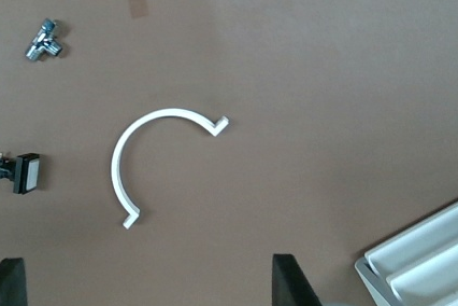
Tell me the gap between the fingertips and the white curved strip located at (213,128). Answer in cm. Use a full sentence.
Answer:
The straight-line distance between the gripper tips and the white curved strip located at (213,128) is 39.0 cm.
